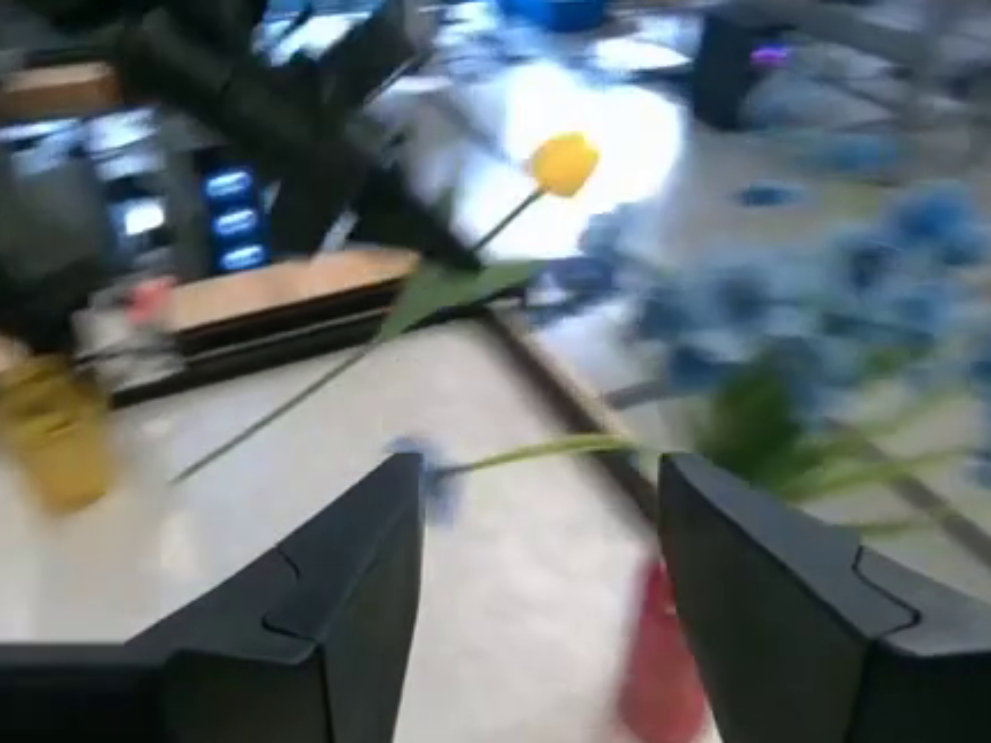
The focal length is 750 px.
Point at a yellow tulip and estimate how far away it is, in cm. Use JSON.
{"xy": [566, 159], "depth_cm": 36.8}
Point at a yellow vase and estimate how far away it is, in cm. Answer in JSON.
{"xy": [44, 408], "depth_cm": 53.1}
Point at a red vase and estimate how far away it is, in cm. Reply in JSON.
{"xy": [663, 700], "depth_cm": 36.7}
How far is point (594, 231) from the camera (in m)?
0.23
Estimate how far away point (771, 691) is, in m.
0.07
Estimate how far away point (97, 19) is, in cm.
34.8
